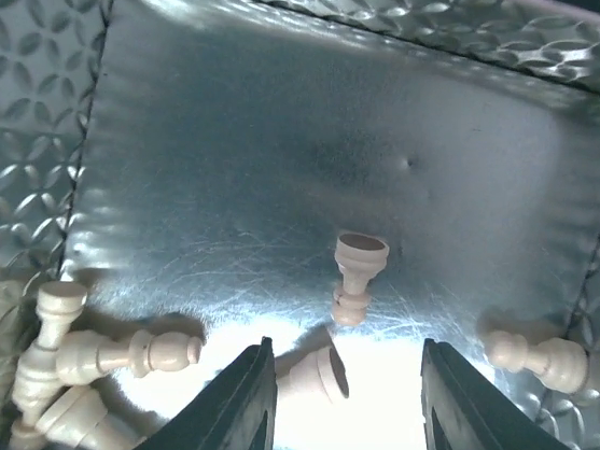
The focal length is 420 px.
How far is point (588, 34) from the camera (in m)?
0.092
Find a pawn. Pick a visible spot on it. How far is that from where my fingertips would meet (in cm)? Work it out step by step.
Where the fingertips would meet: at (348, 366), depth ≈ 9.6 cm
Pawn: at (557, 361), depth ≈ 12.5 cm
Forward = object depth − fingertip depth = 12.5 − 9.6 = 2.9 cm
Right of the fingertips ≈ 6.4 cm
Down from the fingertips ≈ 0.9 cm
Distance = √(forward² + right² + down²) = √(2.9² + 6.4² + 0.9²) = 7.1 cm
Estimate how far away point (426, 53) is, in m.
0.130
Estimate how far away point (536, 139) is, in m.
0.132
